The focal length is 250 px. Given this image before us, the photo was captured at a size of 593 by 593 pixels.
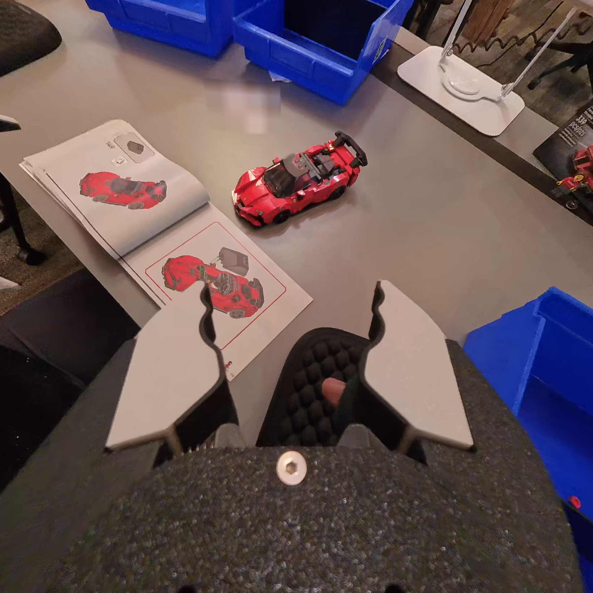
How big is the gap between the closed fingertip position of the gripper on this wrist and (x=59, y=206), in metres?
0.328

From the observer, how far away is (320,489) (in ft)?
0.154

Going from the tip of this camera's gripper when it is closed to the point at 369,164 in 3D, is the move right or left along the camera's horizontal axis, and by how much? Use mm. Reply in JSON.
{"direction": "right", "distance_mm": 113}

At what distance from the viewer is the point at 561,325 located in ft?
0.746

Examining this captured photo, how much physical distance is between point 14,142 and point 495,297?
64.4 centimetres

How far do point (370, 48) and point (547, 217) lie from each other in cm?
36.8

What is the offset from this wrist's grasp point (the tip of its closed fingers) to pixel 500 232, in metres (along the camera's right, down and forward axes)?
(0.300, -0.085, 0.219)

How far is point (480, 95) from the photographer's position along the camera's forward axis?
1.531 ft

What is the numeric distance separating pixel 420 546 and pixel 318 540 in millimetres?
17

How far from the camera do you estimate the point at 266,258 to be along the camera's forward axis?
0.298 metres

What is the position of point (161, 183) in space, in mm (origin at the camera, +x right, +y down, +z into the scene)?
(-158, -131, 290)

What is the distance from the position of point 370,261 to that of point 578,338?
0.204 metres

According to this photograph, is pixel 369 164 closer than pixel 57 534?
No

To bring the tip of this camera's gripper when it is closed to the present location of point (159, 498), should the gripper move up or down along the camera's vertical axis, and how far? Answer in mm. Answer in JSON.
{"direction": "down", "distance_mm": 46}

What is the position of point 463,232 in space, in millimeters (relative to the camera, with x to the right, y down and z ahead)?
(238, -91, 355)

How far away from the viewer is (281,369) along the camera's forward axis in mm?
259

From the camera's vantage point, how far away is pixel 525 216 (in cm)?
38.1

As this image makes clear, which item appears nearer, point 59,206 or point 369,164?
point 59,206

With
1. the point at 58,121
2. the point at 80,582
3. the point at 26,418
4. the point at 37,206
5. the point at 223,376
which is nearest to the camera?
the point at 80,582

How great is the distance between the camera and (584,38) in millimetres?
1993

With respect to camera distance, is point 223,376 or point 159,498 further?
point 223,376

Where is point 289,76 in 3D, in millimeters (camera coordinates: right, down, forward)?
(-12, -358, 405)

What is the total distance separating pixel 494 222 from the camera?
368 mm

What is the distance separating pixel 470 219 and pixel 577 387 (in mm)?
236

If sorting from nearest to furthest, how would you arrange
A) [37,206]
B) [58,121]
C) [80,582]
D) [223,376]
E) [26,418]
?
[80,582] < [223,376] < [26,418] < [37,206] < [58,121]

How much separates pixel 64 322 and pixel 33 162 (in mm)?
209

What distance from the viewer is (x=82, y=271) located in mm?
407
